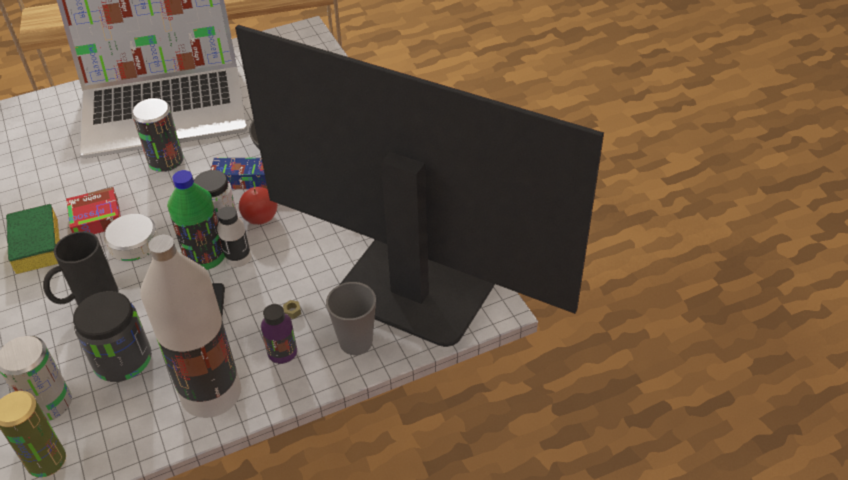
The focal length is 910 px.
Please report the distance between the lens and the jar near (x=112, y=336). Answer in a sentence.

It's 1.26 m away.

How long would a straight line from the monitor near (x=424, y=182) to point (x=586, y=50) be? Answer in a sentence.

It's about 2.12 m.

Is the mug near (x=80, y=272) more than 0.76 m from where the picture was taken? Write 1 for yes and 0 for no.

1

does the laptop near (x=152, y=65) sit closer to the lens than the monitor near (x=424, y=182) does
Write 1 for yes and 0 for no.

0

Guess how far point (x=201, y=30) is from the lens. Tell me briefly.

Depth: 1.81 m.

